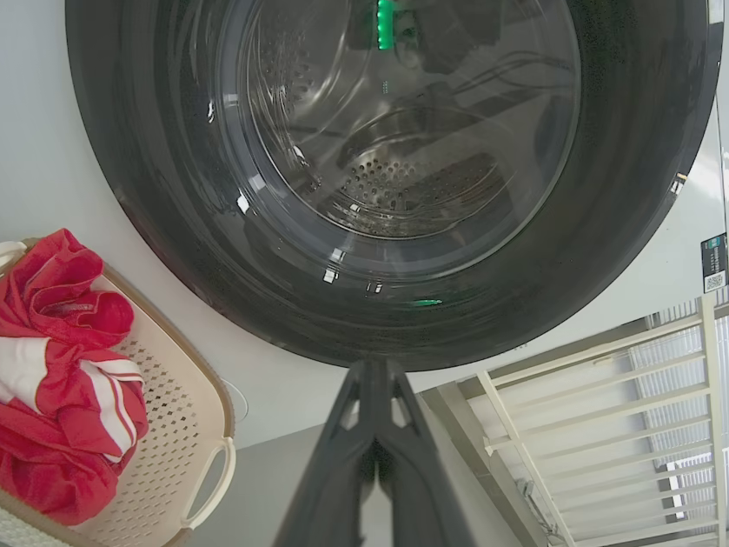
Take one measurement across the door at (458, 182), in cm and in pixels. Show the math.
True size: about 50.1 cm
Endpoints: (108, 182), (682, 182)
Size in pixels = 682 - 108 = 574 px
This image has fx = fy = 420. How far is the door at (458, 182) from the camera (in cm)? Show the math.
Distance from the camera = focal length * true size / size in pixels = 420 * 50.1 / 574 = 36.7 cm
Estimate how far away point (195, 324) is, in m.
0.48
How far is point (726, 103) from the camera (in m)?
0.34
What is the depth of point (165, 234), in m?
0.40
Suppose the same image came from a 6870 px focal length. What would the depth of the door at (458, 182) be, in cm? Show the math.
Distance from the camera = focal length * true size / size in pixels = 6870 * 50.1 / 574 = 599.6 cm
